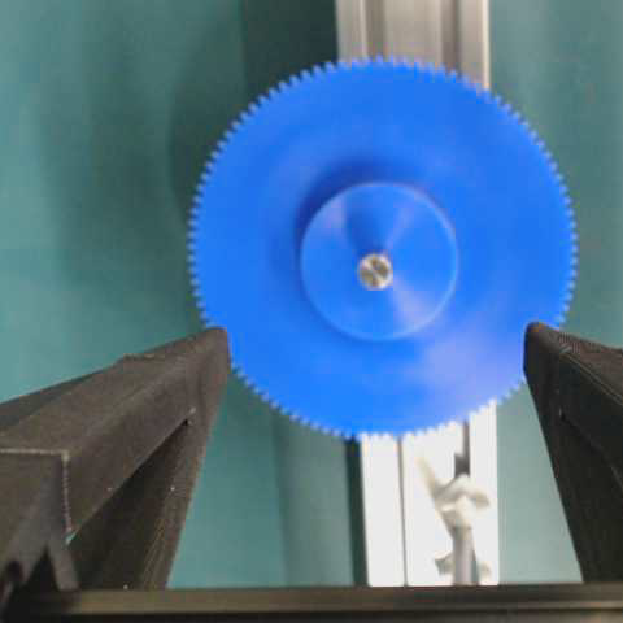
Measured across, the large gear @ 383,232 comes to 6.0 inches.
